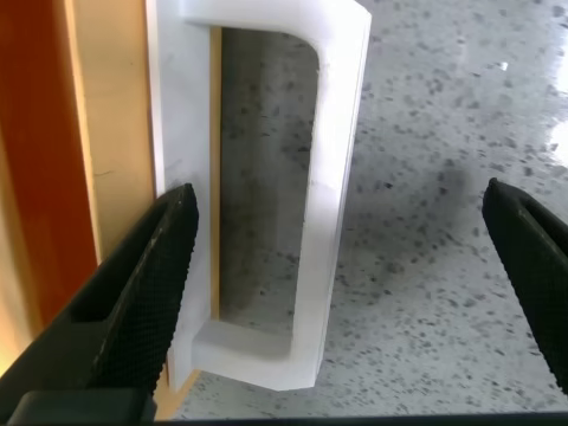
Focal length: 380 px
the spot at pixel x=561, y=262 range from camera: 7.9 cm
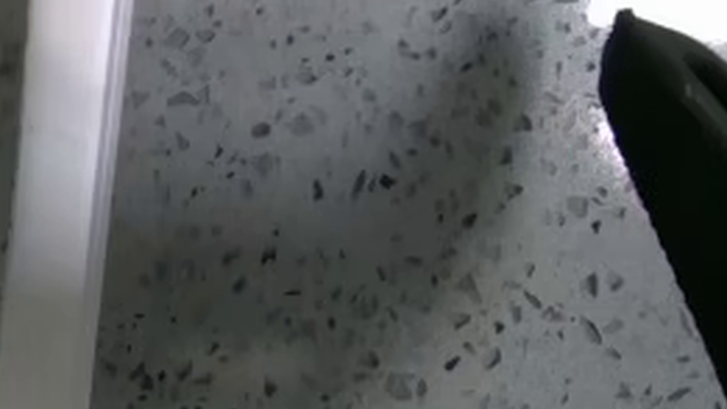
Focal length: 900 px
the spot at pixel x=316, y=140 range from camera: 15.5 cm
